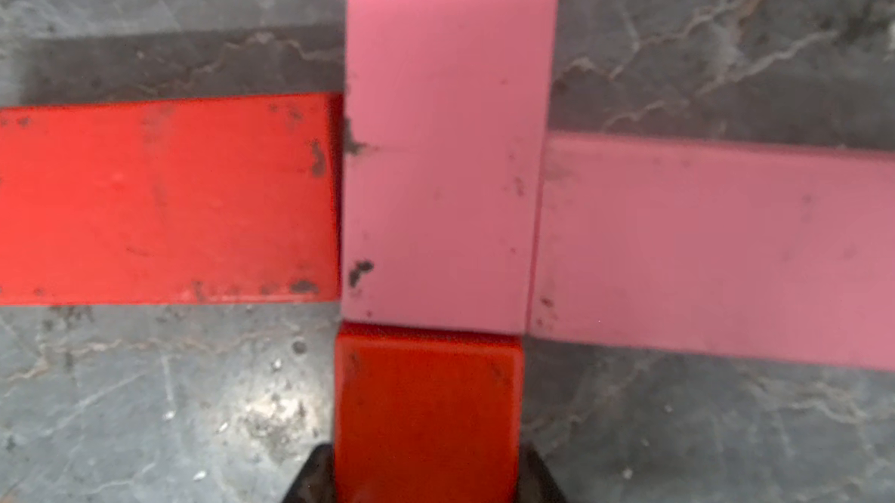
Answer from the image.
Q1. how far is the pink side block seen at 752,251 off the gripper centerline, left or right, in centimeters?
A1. 5 cm right

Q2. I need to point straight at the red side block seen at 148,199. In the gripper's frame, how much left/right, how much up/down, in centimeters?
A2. 4 cm left, 5 cm up

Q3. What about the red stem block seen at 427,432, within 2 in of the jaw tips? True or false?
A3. True

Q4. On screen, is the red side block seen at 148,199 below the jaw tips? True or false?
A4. False

